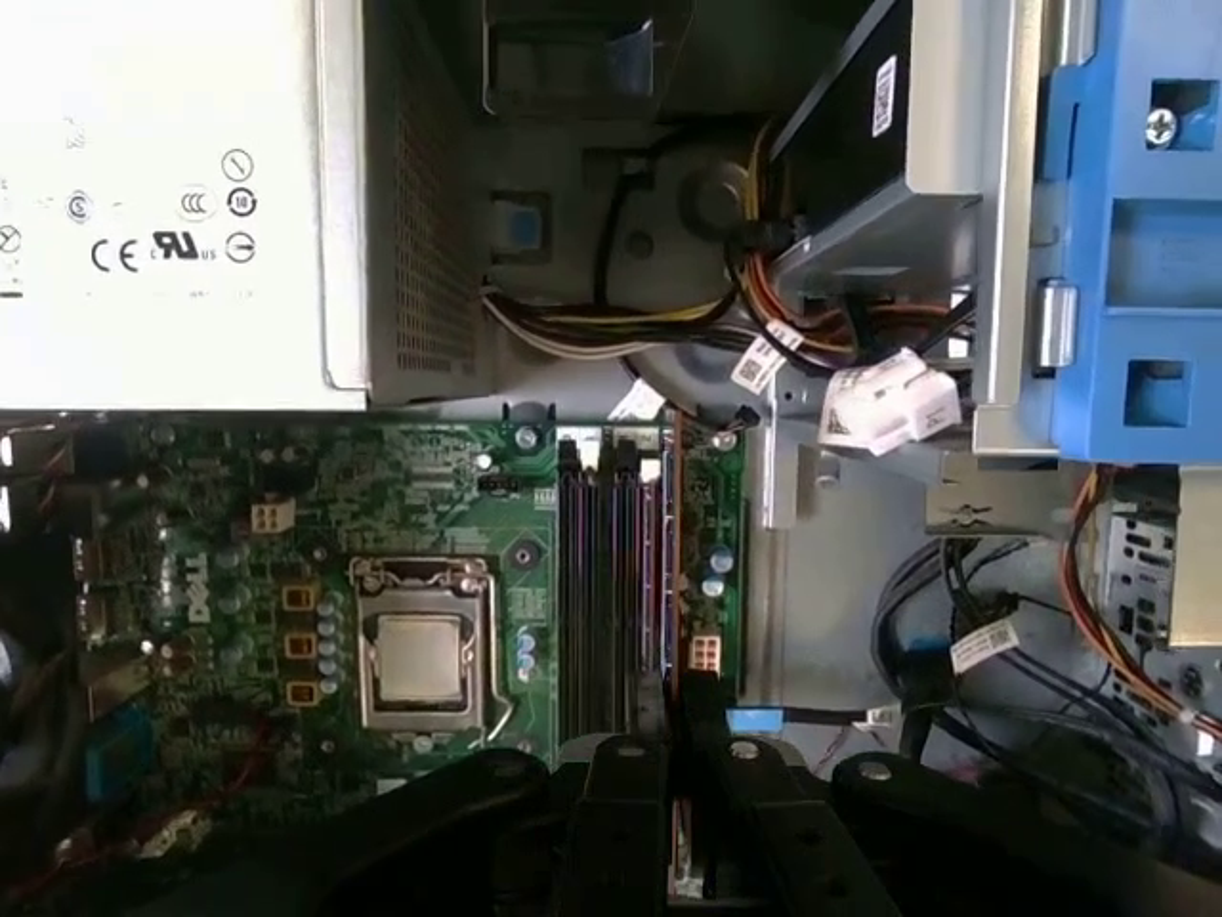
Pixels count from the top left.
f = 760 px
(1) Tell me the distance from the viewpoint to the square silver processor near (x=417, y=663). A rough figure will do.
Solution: It's 11 inches away.
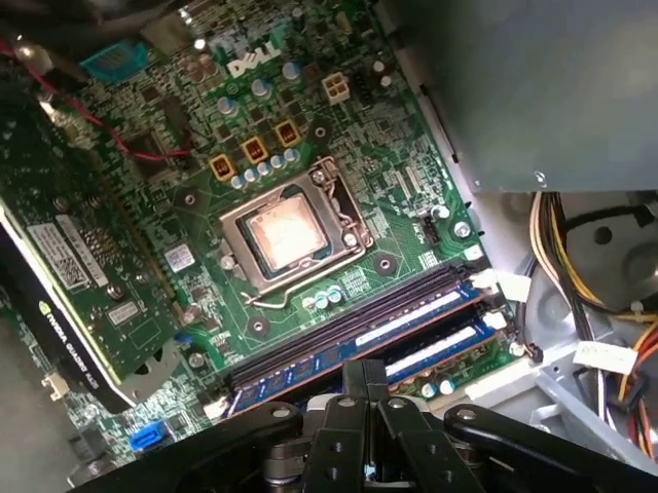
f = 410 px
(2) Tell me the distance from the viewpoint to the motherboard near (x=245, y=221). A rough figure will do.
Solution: It's 8 inches away.
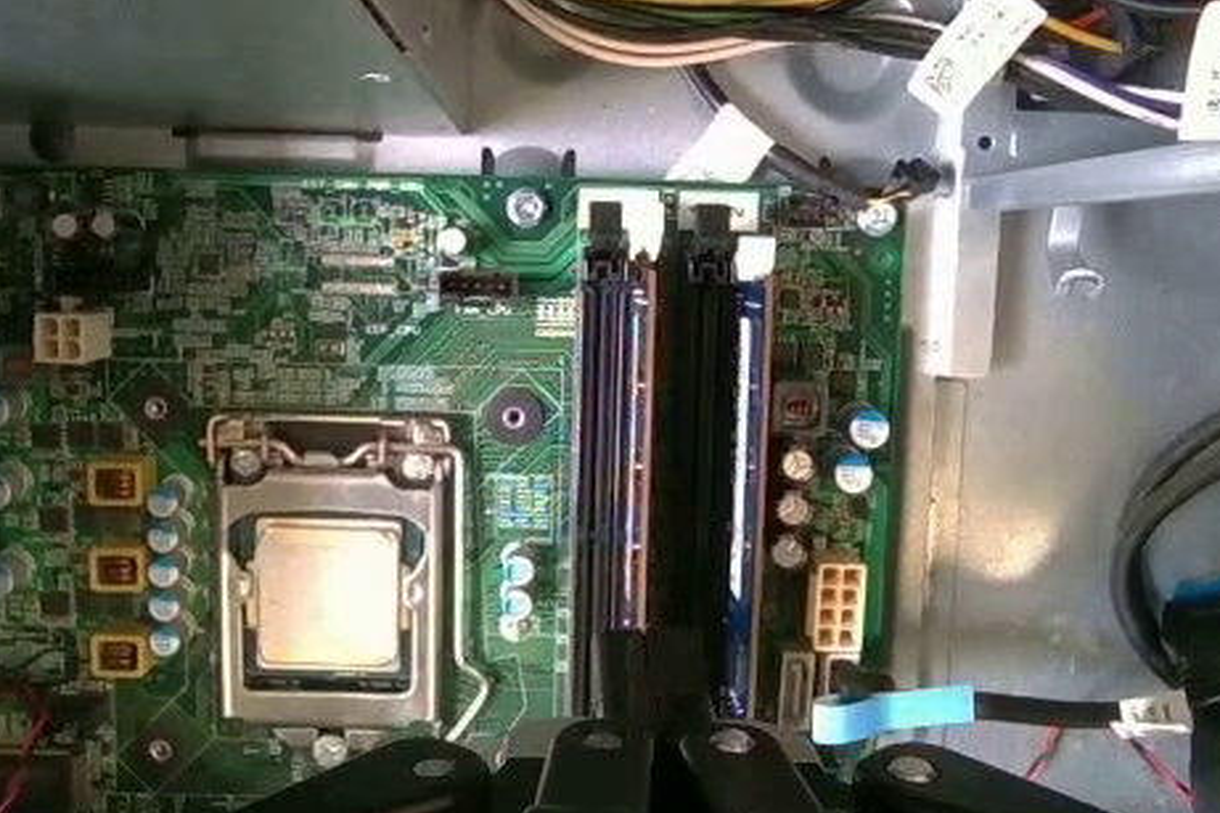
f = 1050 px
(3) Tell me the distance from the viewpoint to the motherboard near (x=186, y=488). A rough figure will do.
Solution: It's 9 inches away.
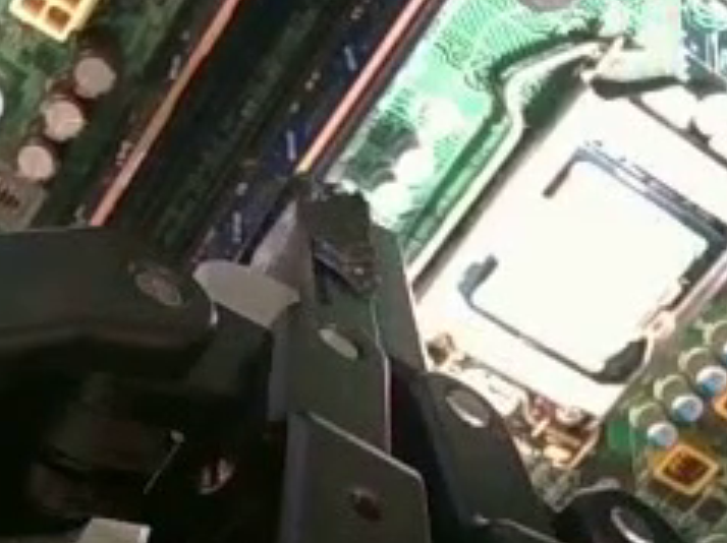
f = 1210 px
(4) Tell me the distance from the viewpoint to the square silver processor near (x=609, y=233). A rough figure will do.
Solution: It's 9 inches away.
